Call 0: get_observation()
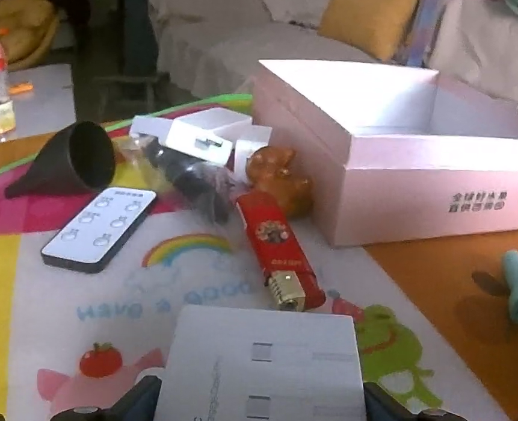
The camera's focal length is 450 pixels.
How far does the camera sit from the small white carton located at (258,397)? 0.124 metres
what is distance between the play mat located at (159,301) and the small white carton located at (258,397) 0.093 metres
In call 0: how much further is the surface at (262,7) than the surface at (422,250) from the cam 1.741 metres
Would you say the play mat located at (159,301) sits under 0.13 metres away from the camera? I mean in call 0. no
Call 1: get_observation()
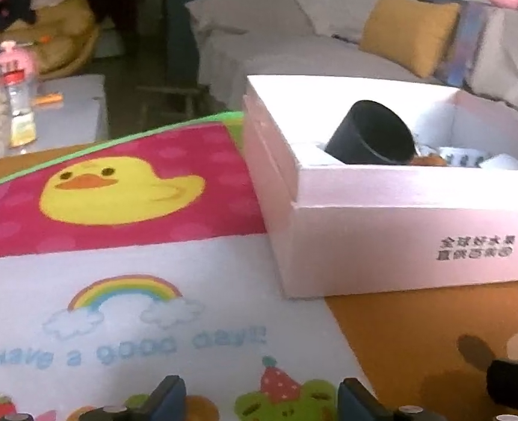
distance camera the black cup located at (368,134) 0.259 metres
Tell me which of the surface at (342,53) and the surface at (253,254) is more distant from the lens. the surface at (342,53)
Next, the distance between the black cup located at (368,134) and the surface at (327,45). 1.460 metres
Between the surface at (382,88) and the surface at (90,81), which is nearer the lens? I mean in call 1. the surface at (382,88)
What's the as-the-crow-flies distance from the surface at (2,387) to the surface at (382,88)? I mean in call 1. 0.340 metres
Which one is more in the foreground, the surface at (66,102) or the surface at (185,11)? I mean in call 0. the surface at (66,102)
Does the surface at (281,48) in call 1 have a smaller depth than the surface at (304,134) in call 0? no
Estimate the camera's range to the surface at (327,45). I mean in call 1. 1.588 metres
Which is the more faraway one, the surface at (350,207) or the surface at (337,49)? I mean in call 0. the surface at (337,49)
